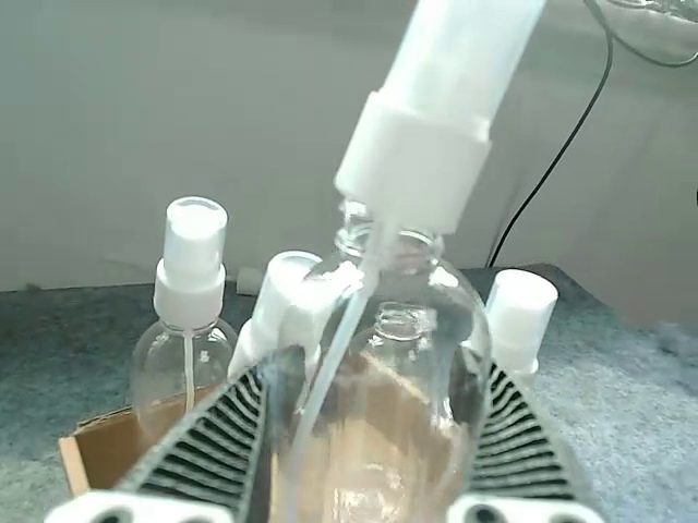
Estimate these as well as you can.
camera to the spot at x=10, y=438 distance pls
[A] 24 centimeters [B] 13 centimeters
A
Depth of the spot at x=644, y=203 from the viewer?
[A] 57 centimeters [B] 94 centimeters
A
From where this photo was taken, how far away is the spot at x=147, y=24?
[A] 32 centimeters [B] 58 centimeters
A
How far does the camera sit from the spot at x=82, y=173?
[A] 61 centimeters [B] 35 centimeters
B
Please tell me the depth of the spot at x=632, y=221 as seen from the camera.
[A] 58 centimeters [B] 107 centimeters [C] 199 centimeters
A
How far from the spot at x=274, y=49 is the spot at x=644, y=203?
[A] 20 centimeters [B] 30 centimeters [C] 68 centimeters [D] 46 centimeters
D
